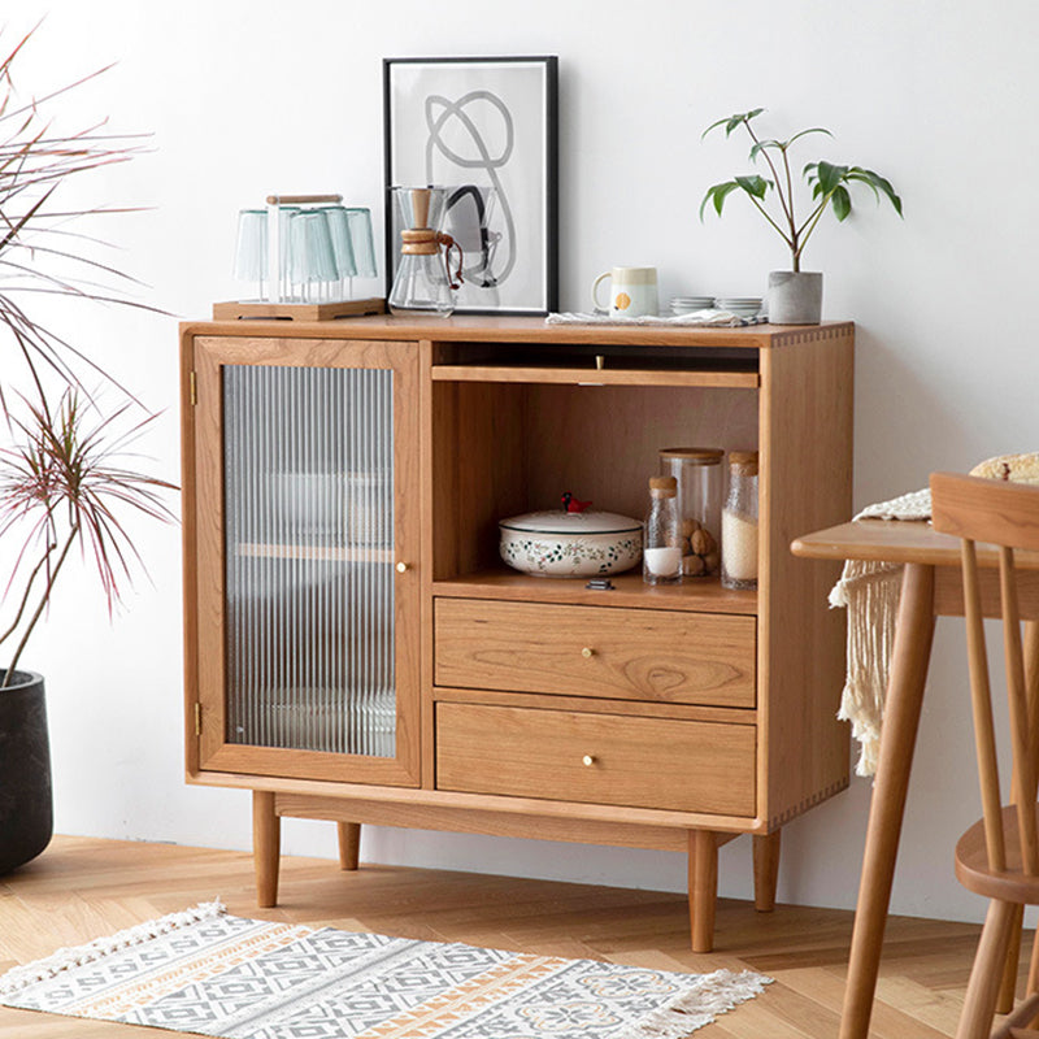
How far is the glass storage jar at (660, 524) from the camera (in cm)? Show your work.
Edge pixels: (662, 476), (662, 583)
Physical size ≈ 18.8 cm
Apparent size = 583 - 476 = 107 px
Focal length ≈ 2920 px
Depth = focal length * physical size / apparent size = 2920 * 18.8 / 107 = 513.0 cm
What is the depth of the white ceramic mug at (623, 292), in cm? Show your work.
Edge pixels: (590, 292), (658, 292)
Physical size ≈ 12.1 cm
Apparent size = 658 - 590 = 68 px
Depth = focal length * physical size / apparent size = 2920 * 12.1 / 68 = 519.6 cm
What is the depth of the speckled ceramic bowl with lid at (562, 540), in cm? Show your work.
Edge pixels: (498, 544), (643, 544)
Physical size ≈ 25.7 cm
Apparent size = 643 - 498 = 145 px
Depth = focal length * physical size / apparent size = 2920 * 25.7 / 145 = 517.5 cm
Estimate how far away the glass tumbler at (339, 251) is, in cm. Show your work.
Edge pixels: (332, 205), (348, 297)
Physical size ≈ 17.6 cm
Apparent size = sqrt((348 - 332)^2 + (297 - 205)^2) = 93 px
Depth = focal length * physical size / apparent size = 2920 * 17.6 / 93 = 552.6 cm
